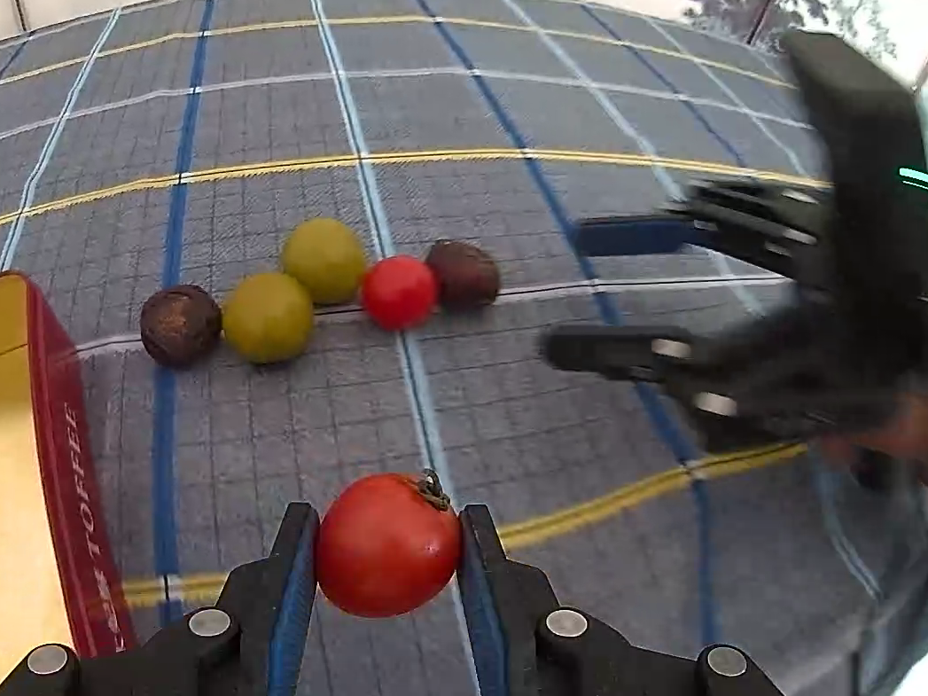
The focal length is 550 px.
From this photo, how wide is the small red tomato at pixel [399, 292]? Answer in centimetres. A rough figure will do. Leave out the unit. 3
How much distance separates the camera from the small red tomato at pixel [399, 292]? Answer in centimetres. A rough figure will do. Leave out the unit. 22
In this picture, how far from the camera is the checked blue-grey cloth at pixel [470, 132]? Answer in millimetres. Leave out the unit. 324
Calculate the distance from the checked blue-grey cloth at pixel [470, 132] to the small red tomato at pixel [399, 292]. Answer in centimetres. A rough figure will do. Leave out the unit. 17
